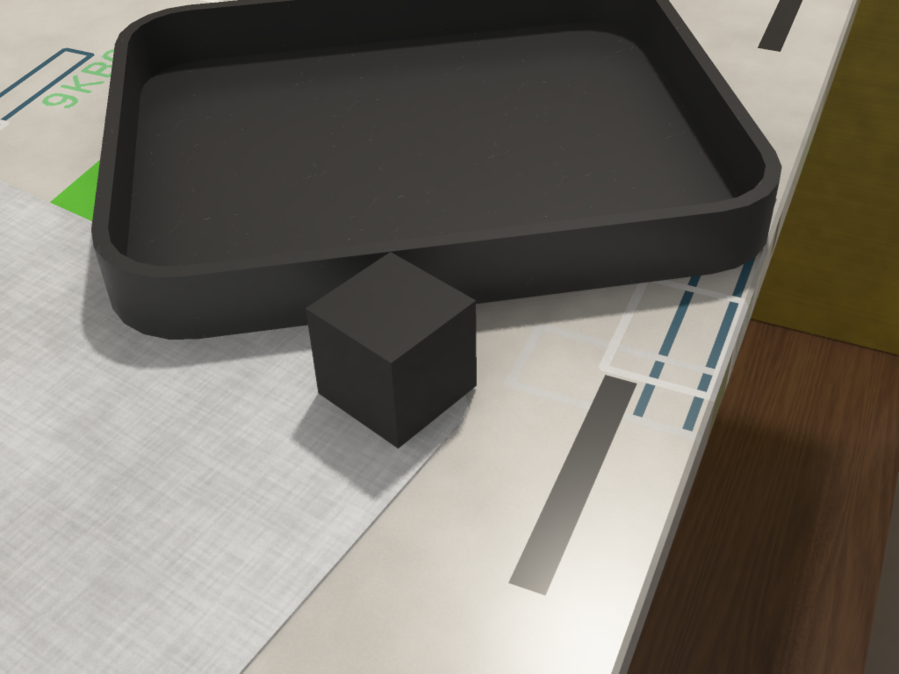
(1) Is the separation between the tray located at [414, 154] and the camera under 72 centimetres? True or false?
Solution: true
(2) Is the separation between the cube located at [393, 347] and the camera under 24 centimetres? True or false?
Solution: false
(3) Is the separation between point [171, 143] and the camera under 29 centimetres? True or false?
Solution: false
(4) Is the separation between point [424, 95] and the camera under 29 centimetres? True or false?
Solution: false
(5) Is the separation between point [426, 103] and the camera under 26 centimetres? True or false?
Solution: false
